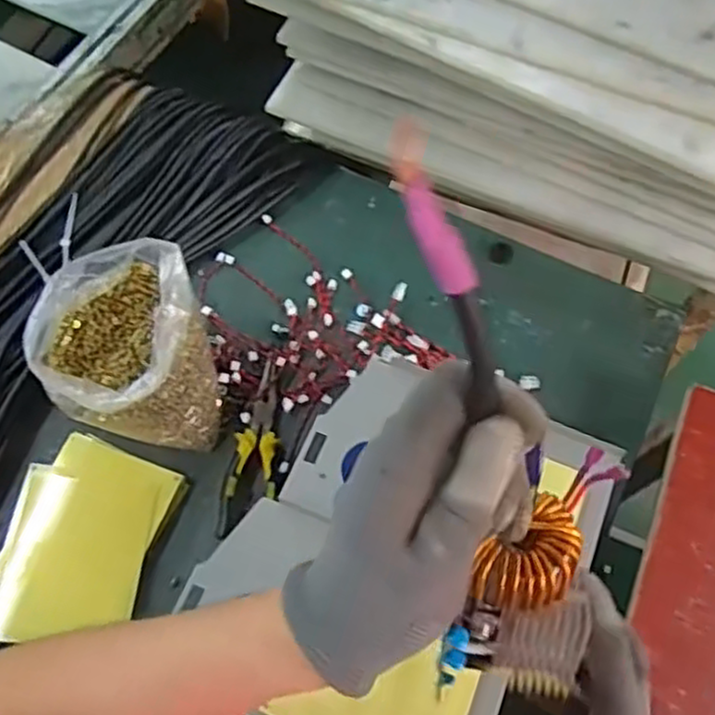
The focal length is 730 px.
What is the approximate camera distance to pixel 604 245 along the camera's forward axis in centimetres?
83.3

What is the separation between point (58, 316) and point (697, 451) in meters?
0.623

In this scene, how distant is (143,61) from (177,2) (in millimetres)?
118

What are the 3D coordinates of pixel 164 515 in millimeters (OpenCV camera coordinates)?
(-190, 155, 724)

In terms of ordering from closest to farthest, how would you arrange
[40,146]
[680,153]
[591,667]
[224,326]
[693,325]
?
1. [591,667]
2. [680,153]
3. [224,326]
4. [40,146]
5. [693,325]

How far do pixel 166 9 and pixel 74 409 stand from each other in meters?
0.686

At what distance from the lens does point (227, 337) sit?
0.806 meters

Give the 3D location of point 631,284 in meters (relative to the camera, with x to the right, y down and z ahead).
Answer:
(0.597, -0.160, 1.599)

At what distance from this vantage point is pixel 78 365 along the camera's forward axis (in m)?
0.694

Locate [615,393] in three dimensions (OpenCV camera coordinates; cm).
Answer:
(28.6, 3.9, 81.2)

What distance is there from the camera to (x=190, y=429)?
72.8 cm

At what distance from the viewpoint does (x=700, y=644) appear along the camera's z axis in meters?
0.637

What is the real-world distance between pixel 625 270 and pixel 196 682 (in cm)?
147.3

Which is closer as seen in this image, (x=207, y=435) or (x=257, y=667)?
(x=257, y=667)

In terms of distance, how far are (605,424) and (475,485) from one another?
0.580 m

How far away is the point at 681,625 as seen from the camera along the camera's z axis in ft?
2.101

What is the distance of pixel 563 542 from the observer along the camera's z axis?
1.079 feet

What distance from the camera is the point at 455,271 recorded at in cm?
23.5

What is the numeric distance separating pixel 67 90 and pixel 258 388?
1.586 ft

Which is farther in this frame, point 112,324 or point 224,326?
point 224,326

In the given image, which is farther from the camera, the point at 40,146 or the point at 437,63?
the point at 40,146

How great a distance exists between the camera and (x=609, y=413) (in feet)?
2.637

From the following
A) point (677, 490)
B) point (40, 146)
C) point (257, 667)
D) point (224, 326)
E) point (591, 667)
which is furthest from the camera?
point (40, 146)
